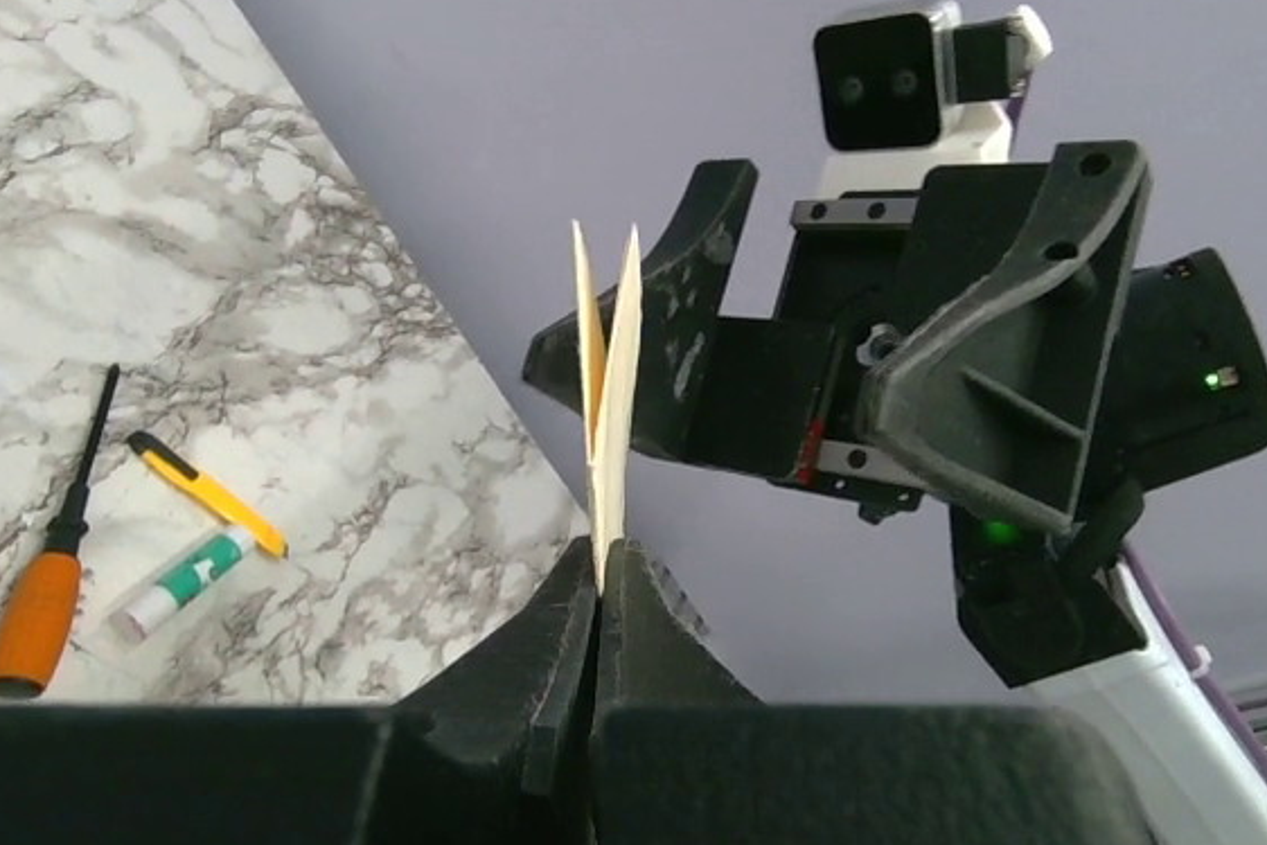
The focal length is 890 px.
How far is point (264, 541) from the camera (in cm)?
51.2
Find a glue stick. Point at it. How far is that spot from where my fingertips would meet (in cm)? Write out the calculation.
Where the fingertips would meet: pixel (607, 557), depth: about 14.9 cm
Glue stick: pixel (217, 557), depth: about 47.4 cm
Forward = object depth - fingertip depth = 47.4 - 14.9 = 32.5 cm
Right of the fingertips: about -22.5 cm
Down from the fingertips: about 4.2 cm
Total distance = sqrt(forward^2 + right^2 + down^2) = sqrt(32.5^2 + (-22.5)^2 + 4.2^2) = 39.8 cm
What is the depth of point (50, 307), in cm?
47.1
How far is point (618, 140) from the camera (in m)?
0.67
